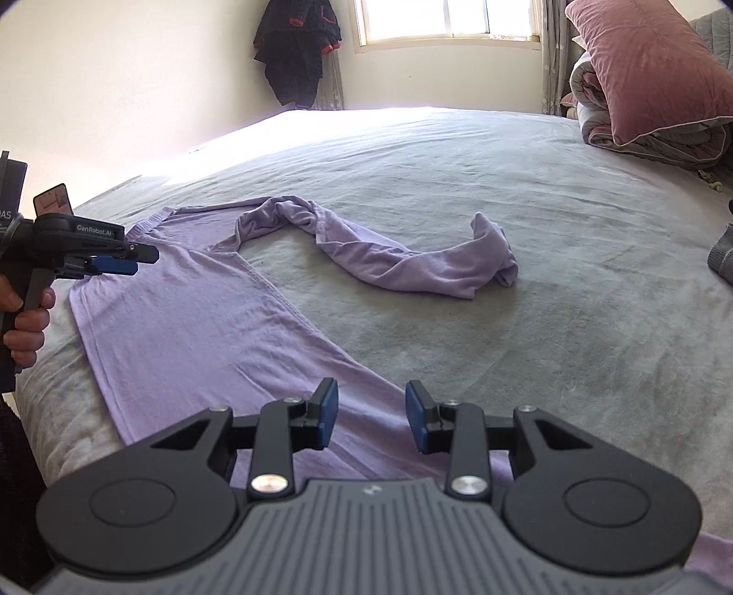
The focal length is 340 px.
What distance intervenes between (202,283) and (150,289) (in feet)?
0.244

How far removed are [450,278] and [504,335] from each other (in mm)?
60

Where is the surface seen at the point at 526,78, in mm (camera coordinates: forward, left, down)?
(1812, -1099, -1588)

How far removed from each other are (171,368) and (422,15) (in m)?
2.887

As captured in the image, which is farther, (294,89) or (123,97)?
(294,89)

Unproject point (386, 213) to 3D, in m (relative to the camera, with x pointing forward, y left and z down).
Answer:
(0.395, -0.020, -0.109)

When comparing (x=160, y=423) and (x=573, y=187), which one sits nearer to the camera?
(x=160, y=423)

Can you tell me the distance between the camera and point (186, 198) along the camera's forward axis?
0.590 metres

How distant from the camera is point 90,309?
29.6 cm

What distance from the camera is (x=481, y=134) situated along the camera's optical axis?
78.7cm

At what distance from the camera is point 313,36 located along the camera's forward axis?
6.218ft

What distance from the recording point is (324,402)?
106mm

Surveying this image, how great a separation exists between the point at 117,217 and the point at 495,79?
2.429 m

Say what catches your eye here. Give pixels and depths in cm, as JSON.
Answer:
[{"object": "trousers", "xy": [192, 320], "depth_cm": 25.7}, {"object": "twisted leg", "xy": [390, 261], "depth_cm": 27.6}]

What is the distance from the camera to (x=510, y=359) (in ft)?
0.632

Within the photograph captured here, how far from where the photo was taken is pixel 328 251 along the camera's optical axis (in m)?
0.315

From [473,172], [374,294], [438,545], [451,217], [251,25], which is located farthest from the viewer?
[251,25]

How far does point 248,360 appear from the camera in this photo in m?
0.215
